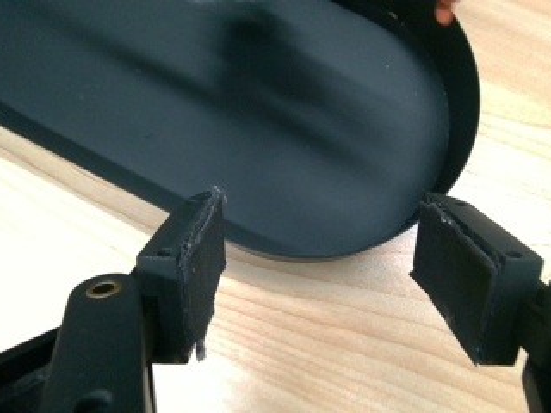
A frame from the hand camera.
Depth reading at point (x=88, y=152)? Tell me briefly.
Somewhere near 0.192 m.
What's the distance to point (x=512, y=40) from the camera position? Tell me briefly.
Roughly 0.200 m from the viewpoint.
Estimate the camera's range to point (x=136, y=23). Tell me briefly.
About 0.205 m.
Would you say point (x=297, y=98) sits under 0.1 m away from the camera? (Y/N)
N
By how much does the camera's distance to point (x=30, y=262) exceed its distance to point (x=95, y=315)? Tell me briefly.
Close to 0.119 m.
